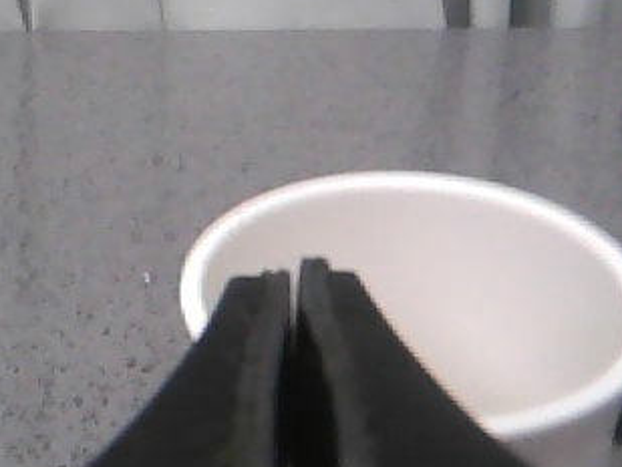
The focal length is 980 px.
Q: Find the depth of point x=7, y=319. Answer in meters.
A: 0.35 meters
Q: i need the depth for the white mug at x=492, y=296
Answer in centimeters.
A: 25 centimeters
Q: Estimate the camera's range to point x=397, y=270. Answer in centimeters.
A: 25 centimeters
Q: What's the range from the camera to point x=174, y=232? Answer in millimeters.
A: 406 millimeters
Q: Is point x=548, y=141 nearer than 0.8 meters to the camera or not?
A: yes
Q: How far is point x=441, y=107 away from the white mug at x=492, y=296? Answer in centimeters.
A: 29 centimeters
